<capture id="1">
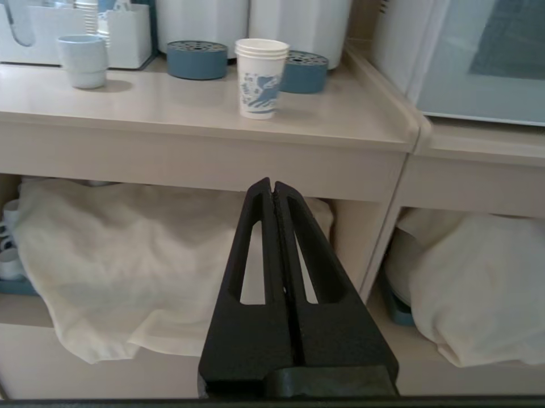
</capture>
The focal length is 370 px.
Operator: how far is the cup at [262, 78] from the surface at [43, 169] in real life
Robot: Looks like 358 mm.
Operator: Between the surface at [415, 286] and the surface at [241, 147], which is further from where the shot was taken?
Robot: the surface at [415, 286]
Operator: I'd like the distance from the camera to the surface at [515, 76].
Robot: That's 567 mm.
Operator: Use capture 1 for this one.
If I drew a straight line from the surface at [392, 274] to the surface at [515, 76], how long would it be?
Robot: Roughly 520 mm.
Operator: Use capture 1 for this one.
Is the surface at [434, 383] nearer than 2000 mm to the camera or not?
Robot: Yes
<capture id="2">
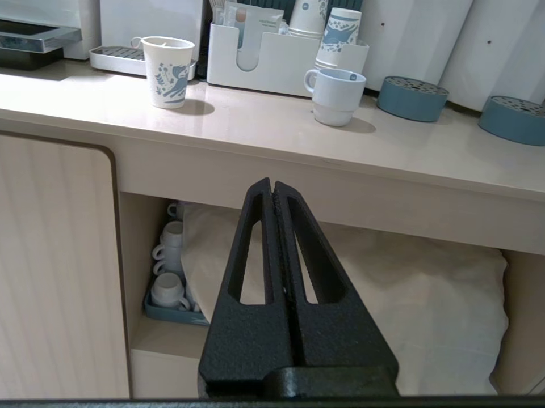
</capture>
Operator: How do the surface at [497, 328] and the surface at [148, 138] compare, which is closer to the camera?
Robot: That's the surface at [148, 138].
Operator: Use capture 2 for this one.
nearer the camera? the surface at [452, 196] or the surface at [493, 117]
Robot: Closer: the surface at [452, 196]
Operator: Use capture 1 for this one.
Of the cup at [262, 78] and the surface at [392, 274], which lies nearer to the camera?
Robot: I'd say the cup at [262, 78].
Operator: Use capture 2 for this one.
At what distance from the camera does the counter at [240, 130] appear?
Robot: Its depth is about 520 mm.
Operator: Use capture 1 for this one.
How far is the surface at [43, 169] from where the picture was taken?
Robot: Roughly 538 mm.
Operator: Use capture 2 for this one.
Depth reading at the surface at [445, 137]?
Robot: That's 648 mm.
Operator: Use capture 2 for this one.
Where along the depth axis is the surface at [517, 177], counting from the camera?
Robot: Close to 545 mm.
